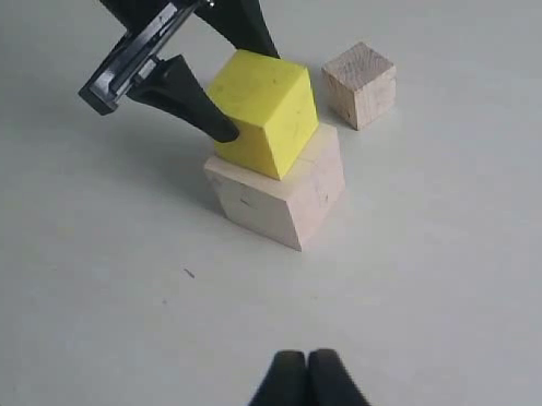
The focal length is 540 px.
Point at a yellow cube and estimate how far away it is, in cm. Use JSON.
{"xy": [263, 92], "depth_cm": 37.7}
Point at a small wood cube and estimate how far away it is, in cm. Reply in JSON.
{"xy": [361, 76], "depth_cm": 49.4}
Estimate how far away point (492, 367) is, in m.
0.386
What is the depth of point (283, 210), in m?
0.415
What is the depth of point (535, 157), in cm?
47.5
